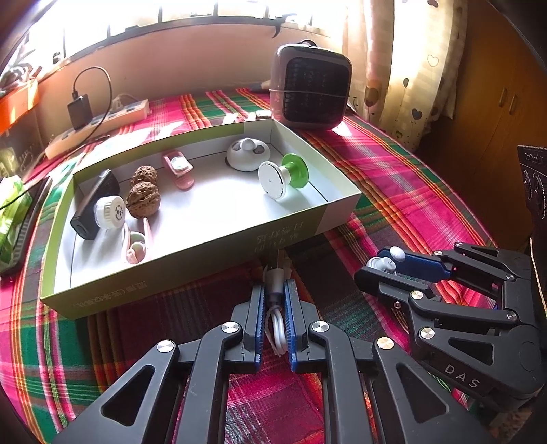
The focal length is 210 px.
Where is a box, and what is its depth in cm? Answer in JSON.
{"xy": [191, 263], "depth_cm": 11.2}
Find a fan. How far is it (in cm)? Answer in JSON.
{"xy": [309, 91], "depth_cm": 23.7}
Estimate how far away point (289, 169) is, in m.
0.17
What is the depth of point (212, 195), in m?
0.18
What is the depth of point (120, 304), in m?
0.10
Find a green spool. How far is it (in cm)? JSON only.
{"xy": [282, 176], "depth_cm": 15.7}
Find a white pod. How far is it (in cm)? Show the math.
Position in the image: (247, 154)
Edge pixels: (231, 167), (262, 141)
Span in the image = sqrt((262 - 231)^2 + (167 - 141)^2) = 40 px
True span ≈ 4.1 cm
Distance = focal length * true span / span in the image = 210 * 4.1 / 40 = 21.5 cm
